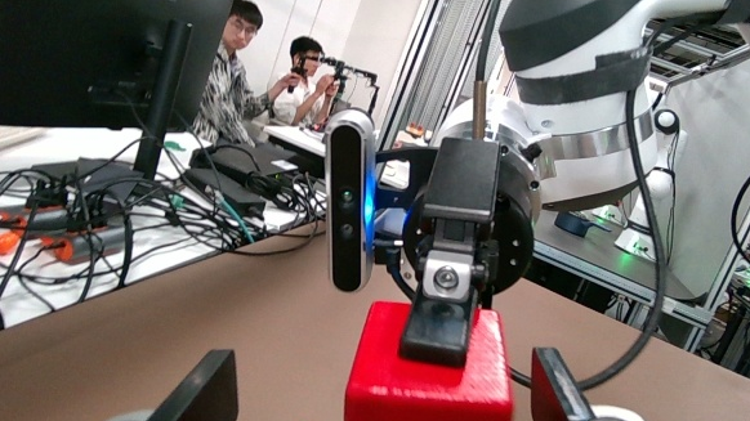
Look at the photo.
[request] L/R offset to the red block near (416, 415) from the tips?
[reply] 1.1 centimetres right
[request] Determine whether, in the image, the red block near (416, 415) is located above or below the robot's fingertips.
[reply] below
